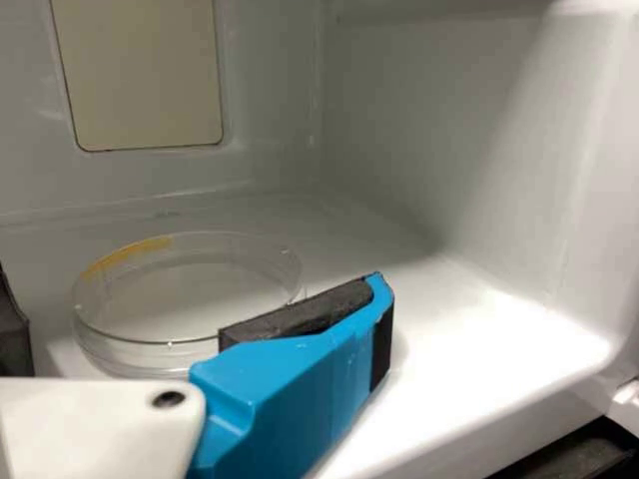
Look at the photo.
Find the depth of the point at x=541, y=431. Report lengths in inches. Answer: 6.7 inches
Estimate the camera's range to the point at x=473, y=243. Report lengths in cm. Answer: 23.5 centimeters
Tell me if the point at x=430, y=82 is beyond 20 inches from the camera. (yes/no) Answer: No
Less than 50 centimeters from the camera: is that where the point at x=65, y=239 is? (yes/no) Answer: Yes
